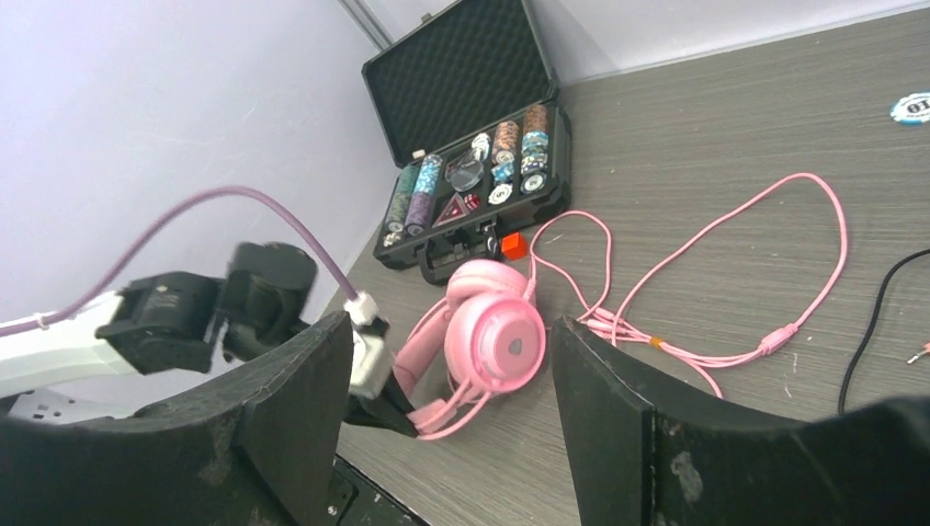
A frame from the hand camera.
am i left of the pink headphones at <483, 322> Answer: yep
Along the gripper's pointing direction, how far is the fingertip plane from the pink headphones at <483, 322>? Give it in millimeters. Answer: 169
